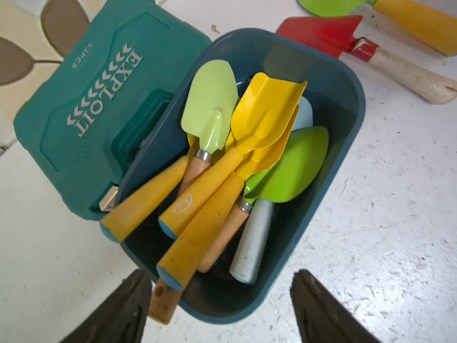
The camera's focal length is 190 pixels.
- Someone sharing the camera's viewpoint is told to glance toward the shovel at x=325, y=33. With 12 o'clock straight ahead, should they glance nearer 9 o'clock or 3 o'clock?
1. 3 o'clock
2. 9 o'clock
- 1. 3 o'clock
- To centre the shovel at x=325, y=33 in the next shot, should the wrist yaw left or right?
1. left
2. right
- 2. right
